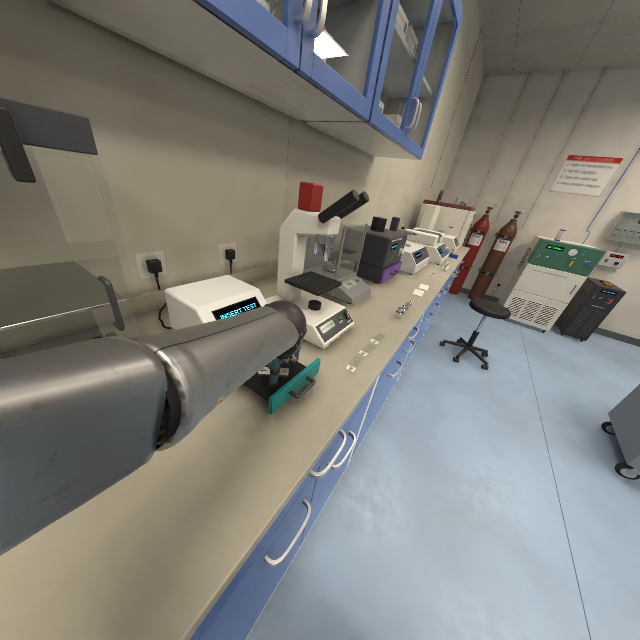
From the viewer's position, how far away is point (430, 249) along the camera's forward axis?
1.931 metres

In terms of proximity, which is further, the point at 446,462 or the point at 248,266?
the point at 446,462

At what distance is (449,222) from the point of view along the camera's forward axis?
261.3cm

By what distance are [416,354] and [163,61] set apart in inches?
93.28

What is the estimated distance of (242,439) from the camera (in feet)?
1.447

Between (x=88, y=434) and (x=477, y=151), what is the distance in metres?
4.821

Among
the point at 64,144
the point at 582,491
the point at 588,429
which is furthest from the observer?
the point at 588,429

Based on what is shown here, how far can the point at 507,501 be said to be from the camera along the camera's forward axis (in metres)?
1.231

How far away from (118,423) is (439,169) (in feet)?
13.100

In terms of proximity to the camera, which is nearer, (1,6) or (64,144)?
(64,144)

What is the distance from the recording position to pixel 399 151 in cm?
130.4

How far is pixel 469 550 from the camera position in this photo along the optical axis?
1.032 metres

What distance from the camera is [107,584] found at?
0.271m

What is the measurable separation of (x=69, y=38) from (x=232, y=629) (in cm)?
126.0

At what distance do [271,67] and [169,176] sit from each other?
0.393m

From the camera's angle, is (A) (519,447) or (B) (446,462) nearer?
(B) (446,462)

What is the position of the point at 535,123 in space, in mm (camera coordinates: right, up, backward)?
(2780, 2534, -3062)

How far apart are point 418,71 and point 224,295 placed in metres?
1.278

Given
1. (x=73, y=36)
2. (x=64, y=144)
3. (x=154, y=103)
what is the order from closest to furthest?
(x=64, y=144) → (x=73, y=36) → (x=154, y=103)

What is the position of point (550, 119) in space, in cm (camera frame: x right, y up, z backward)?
(289.6, 251.9, -298.3)

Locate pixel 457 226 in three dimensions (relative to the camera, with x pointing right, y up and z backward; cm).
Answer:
(149.7, 101.8, -258.5)

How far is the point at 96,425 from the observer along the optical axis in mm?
107

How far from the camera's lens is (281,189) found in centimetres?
105.6
